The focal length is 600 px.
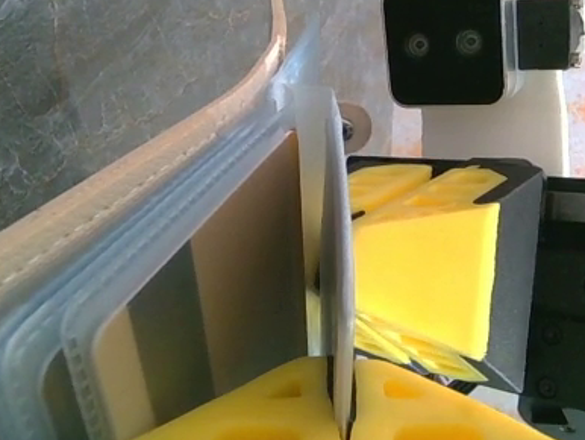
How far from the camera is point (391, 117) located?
2.053 ft

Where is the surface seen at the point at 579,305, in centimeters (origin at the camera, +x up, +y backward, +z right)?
(-2.5, -16.8, 8.3)

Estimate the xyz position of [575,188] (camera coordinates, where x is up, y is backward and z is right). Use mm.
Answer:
(10, -179, 88)

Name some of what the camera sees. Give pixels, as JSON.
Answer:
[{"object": "thin pale grey sheet", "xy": [328, 245]}]

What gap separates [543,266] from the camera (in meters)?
0.175

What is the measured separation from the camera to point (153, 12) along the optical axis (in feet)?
0.692

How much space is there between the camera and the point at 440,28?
0.601 ft

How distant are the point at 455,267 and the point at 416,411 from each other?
0.057 meters

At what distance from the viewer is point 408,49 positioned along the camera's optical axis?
0.192 metres

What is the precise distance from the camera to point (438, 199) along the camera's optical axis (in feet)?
0.456

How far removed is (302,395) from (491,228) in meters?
0.067

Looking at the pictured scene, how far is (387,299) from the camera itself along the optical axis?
12.5 centimetres

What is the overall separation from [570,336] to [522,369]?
0.025 m

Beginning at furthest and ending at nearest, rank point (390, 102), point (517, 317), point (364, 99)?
point (390, 102), point (364, 99), point (517, 317)

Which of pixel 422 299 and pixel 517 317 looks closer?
pixel 422 299

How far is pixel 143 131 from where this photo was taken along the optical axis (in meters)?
0.218

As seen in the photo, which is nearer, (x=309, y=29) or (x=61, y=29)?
(x=61, y=29)

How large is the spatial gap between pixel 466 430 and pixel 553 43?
0.476 feet
